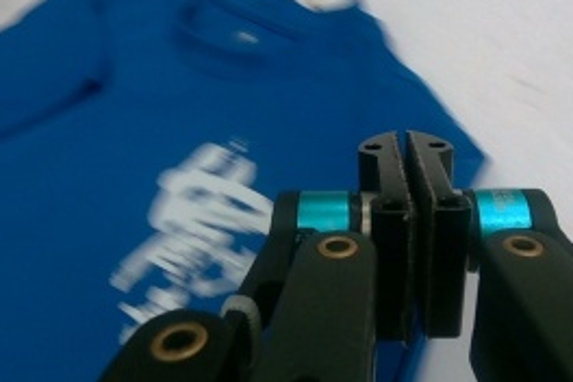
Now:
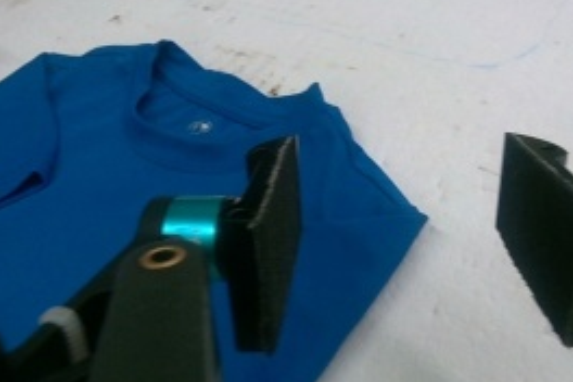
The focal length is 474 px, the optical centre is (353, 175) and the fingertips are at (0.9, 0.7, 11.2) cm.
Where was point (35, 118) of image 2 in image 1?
[86, 30]
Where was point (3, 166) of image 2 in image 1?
[61, 74]
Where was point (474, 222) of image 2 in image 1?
[519, 140]
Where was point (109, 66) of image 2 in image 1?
out of view
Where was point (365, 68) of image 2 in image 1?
out of view
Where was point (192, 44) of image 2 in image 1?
out of view
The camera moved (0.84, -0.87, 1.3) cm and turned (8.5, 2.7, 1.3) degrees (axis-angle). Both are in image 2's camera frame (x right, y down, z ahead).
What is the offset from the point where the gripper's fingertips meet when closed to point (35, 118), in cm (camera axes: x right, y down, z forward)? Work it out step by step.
Match in image 1: (86, 30)
Lens distortion: small
Without the rotation = (86, 30) rotated by (-8.5, -2.7, -1.3) degrees = (63, 107)
Parallax in x = 63 - 35 = 28 px
Pixels from centre = 63 - 353 = -290 px
Depth = (focal length * move right - pixels from centre * move ahead) / parallax = (474 * 0.84 - (-290) * 1.3) / 28 = (398.16 - (-377)) / 28 = 775.16 / 28 = 27.7 cm
Right of the camera ≈ -18.8 cm
Down from the camera ≈ -3.4 cm
From the fingertips = (right, down, depth) - fingertips = (-18.8, -3.4, 27.7) - (0.9, 0.7, 11.2) = (-19.7, -4.1, 16.5) cm
Between the fingers? no
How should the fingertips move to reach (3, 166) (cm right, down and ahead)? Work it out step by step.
Match in image 1: (61, 74)
Lens distortion: small
Without the rotation = (61, 74) rotated by (-8.5, -2.7, -1.3) degrees = (34, 151)
Parallax in x = 34 - 3 = 31 px
Pixels from centre = 34 - 353 = -319 px
Depth = (focal length * move right - pixels from centre * move ahead) / parallax = (474 * 0.84 - (-319) * 1.3) / 31 = (398.16 - (-414.7)) / 31 = 812.86 / 31 = 26.2 cm
Right of the camera ≈ -19.6 cm
Down from the camera ≈ -0.5 cm
From the fingertips = (right, down, depth) - fingertips = (-19.6, -0.5, 26.2) - (0.9, 0.7, 11.2) = (-20.5, -1.2, 15.0) cm
Between the fingers? no
